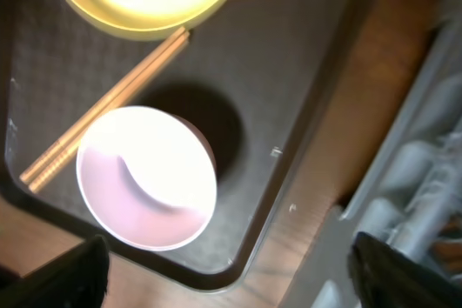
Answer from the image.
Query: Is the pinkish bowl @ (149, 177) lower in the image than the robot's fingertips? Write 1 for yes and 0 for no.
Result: 0
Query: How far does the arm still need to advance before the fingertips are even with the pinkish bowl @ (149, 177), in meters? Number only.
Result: 0.168
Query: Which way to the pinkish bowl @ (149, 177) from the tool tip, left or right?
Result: left
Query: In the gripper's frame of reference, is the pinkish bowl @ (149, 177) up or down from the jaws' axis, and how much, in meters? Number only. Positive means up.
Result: -0.063
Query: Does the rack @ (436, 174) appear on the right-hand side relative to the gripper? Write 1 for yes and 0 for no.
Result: 1
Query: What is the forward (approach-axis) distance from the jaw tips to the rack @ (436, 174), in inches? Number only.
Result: 2.3
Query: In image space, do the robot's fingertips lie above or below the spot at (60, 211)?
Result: below
